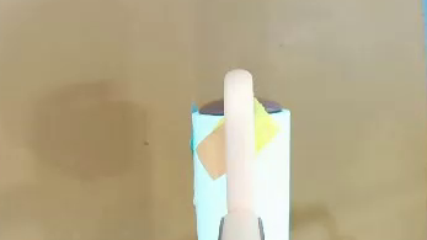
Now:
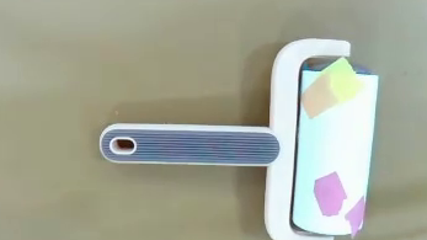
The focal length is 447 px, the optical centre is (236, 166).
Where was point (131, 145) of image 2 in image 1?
moved
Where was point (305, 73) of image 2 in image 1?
moved
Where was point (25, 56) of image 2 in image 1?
out of view
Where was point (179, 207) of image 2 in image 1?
out of view
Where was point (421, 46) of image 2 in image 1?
[282, 73]
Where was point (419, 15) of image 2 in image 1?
[279, 41]
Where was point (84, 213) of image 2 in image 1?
out of view
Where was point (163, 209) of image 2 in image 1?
out of view
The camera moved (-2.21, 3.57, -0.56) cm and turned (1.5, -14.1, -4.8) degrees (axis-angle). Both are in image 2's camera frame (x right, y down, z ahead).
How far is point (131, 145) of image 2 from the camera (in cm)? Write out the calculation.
In image 1: it moved, so can't triangulate
Estimated depth: about 26.6 cm
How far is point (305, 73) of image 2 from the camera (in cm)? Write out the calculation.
In image 1: it moved, so can't triangulate
Estimated depth: about 25.4 cm
